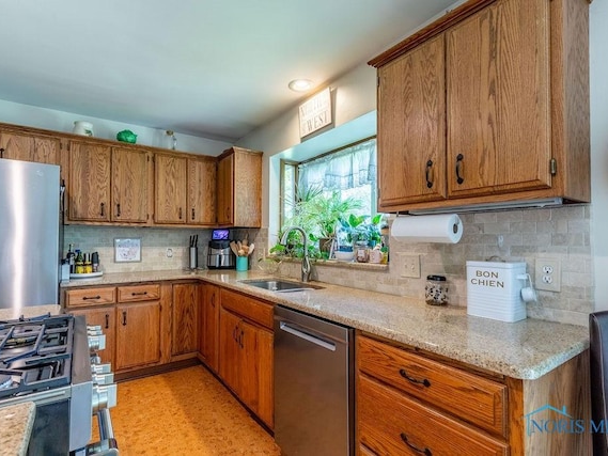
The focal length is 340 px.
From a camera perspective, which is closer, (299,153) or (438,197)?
(438,197)

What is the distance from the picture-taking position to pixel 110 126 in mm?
3350

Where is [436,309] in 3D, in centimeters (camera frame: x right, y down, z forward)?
(63, 39, 164)

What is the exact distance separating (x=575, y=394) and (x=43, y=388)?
150cm

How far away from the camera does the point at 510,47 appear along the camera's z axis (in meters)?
1.28

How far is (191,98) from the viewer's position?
285 centimetres

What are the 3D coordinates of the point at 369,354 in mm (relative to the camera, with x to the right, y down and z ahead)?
(256, 496, 1343)

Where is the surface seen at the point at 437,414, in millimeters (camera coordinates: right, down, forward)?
(423, 592, 1085)

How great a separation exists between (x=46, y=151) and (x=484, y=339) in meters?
3.34

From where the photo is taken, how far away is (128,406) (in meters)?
2.39

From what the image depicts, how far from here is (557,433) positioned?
3.41 feet

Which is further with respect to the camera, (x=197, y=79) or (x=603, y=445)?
(x=197, y=79)

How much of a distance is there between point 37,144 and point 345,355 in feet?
9.71

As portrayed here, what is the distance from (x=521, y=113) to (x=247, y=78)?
6.15 ft

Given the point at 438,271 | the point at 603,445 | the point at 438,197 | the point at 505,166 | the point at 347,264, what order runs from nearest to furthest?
the point at 603,445 → the point at 505,166 → the point at 438,197 → the point at 438,271 → the point at 347,264

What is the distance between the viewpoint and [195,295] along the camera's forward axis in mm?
3158

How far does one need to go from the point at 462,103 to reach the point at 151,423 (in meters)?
2.53

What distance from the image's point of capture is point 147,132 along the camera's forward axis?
11.7 feet

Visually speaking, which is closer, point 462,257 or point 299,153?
point 462,257

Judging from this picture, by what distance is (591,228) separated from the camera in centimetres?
130

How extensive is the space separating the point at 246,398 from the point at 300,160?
222cm

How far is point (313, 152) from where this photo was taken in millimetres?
3141

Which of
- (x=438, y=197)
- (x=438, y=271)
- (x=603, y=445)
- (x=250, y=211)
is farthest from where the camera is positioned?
(x=250, y=211)
